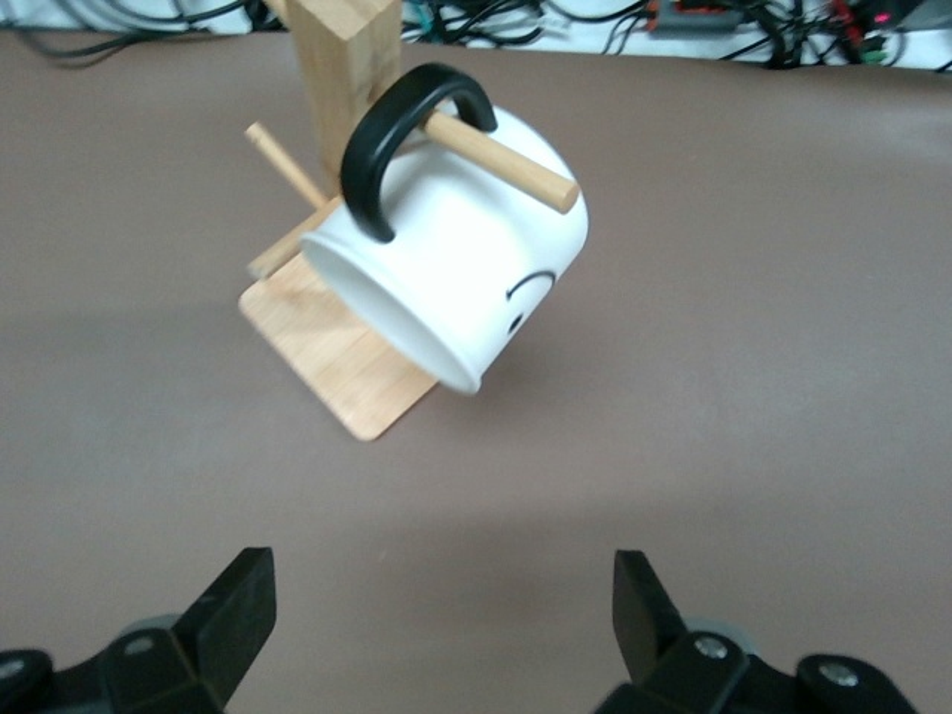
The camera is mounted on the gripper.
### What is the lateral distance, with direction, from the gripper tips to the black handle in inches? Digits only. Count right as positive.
-0.4

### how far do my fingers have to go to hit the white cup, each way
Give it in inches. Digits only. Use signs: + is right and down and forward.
+0.4, -3.8, +2.0

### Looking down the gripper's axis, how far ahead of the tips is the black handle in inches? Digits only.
1.0

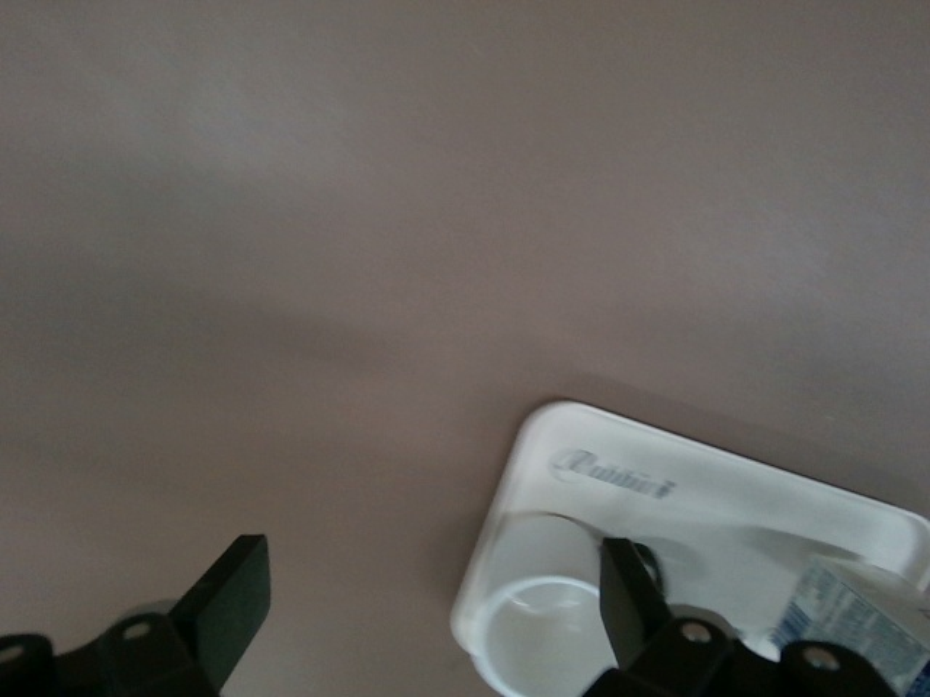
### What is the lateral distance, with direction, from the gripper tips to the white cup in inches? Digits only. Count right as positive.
+3.0

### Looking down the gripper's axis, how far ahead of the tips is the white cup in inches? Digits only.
8.9

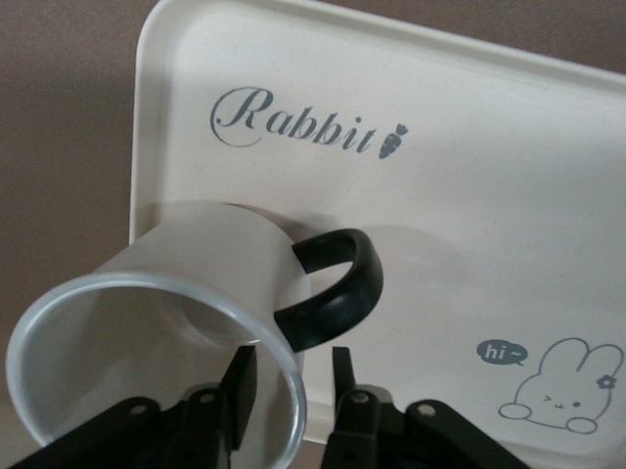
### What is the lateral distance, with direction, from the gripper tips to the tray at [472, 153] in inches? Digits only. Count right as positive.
+3.2

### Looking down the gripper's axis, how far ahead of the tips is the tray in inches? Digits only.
0.5

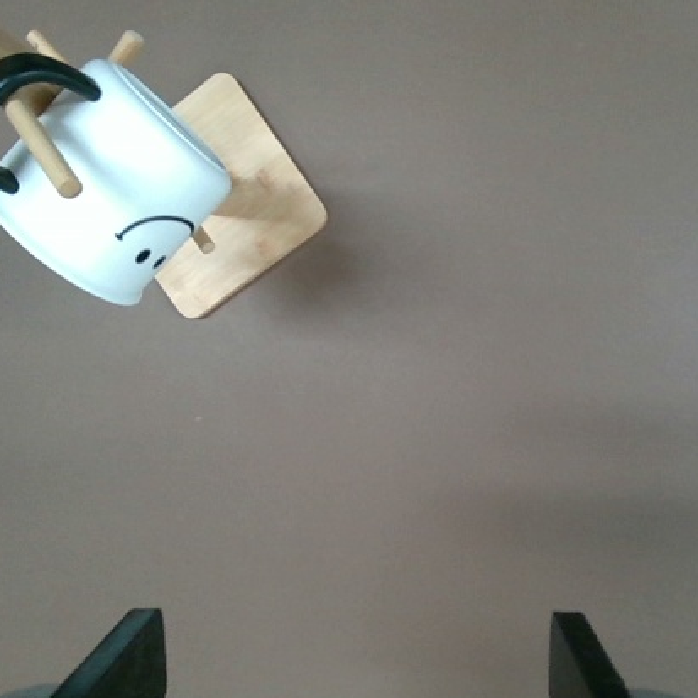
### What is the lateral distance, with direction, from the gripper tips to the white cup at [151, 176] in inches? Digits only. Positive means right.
-4.2

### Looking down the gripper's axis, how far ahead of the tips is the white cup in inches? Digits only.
6.2

